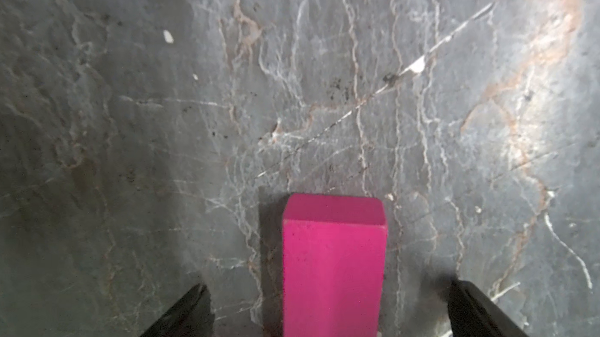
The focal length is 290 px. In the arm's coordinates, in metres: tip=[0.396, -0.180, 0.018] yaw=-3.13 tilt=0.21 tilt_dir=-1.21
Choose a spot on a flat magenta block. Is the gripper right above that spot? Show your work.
Flat magenta block: at (333, 297)
Going straight down, the gripper lands at: (332, 304)
Gap right in the image: about 0.001 m
Gap up in the image: about 0.012 m
Image right, in the arm's axes = (cos(yaw), sin(yaw)) = (cos(-3.13), sin(-3.13)) = (-1.000, -0.012)
Image up, in the arm's axes = (-sin(yaw), cos(yaw)) = (0.012, -1.000)
Move = gap right * image right + gap up * image up = 0.001 * (-1.000, -0.012) + 0.012 * (0.012, -1.000) = (-0.001, -0.012) m
New position = tip + move = (0.396, -0.180) + (-0.001, -0.012) = (0.395, -0.192) m
Distance to move = sqrt((-0.001)^2 + (-0.012)^2) = 0.012 m
Lined up (within 0.02 m)? 0.012 < 0.02, so yes
